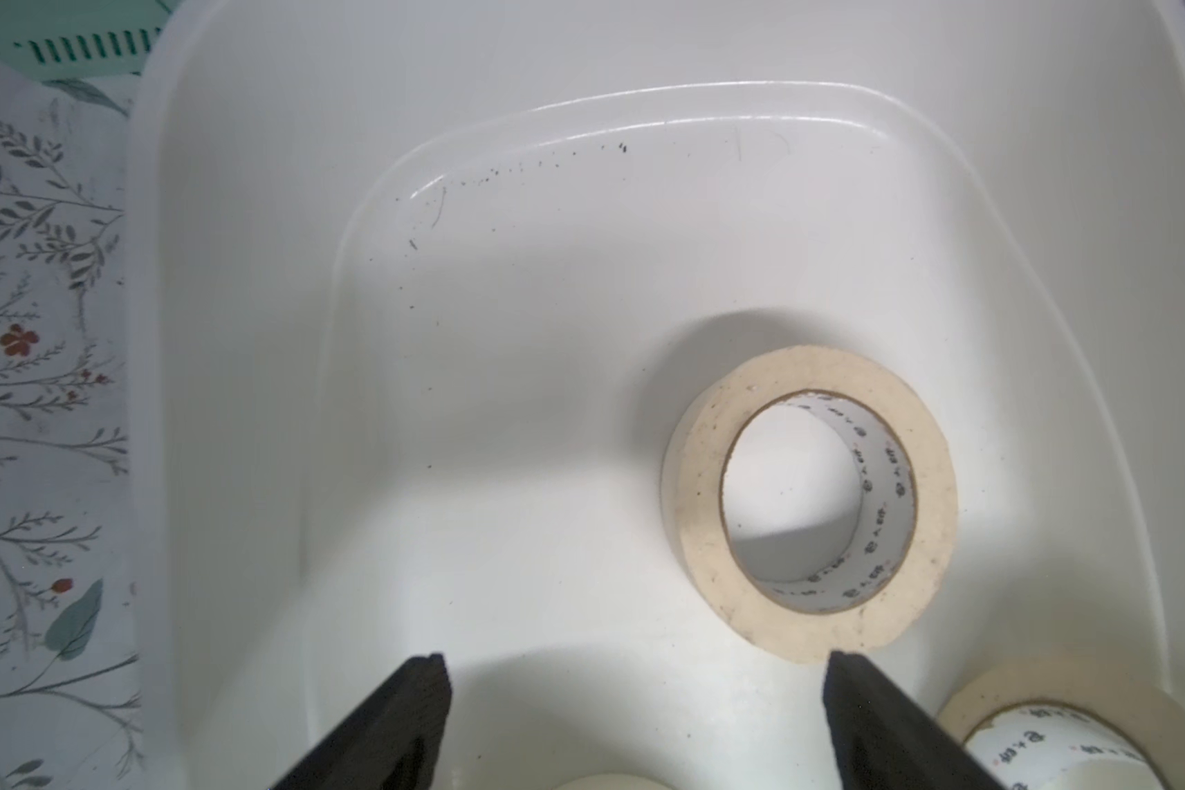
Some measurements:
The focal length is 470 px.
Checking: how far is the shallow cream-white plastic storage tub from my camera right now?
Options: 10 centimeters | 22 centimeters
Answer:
22 centimeters
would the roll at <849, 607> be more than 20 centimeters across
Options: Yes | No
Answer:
No
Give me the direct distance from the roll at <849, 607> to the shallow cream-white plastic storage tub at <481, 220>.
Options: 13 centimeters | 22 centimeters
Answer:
22 centimeters
